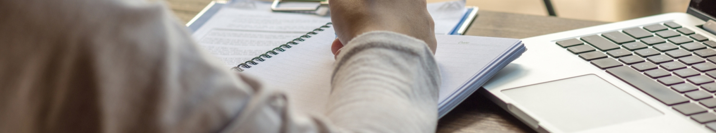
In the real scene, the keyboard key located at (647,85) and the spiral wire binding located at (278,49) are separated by 35.7cm, point to point.
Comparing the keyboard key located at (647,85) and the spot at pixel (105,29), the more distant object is the keyboard key located at (647,85).
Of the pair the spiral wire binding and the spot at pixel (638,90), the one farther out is the spiral wire binding.
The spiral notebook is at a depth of 60.2cm.
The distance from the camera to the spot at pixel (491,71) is 54.7cm.
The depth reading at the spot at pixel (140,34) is 33.1cm.
